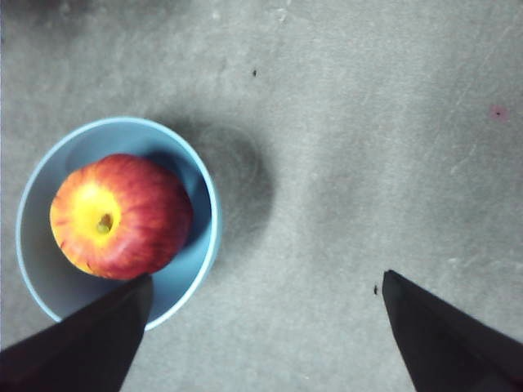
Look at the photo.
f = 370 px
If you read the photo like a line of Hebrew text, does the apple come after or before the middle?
after
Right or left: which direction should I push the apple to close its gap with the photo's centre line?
right
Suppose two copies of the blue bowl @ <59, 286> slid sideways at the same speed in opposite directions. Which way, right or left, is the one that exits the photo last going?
right
